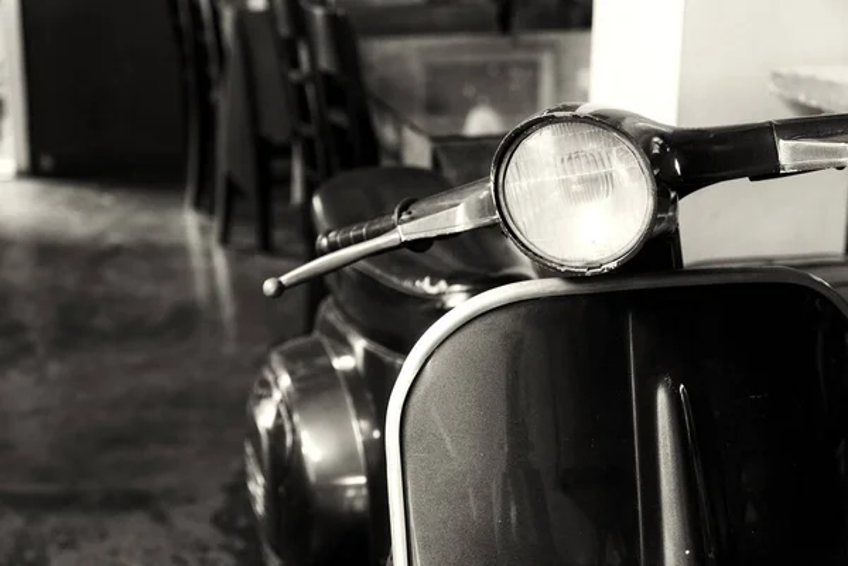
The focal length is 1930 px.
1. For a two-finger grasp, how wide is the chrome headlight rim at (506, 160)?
0.14 m
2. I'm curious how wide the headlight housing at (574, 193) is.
0.14 m
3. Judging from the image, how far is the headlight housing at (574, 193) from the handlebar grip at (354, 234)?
0.35 m
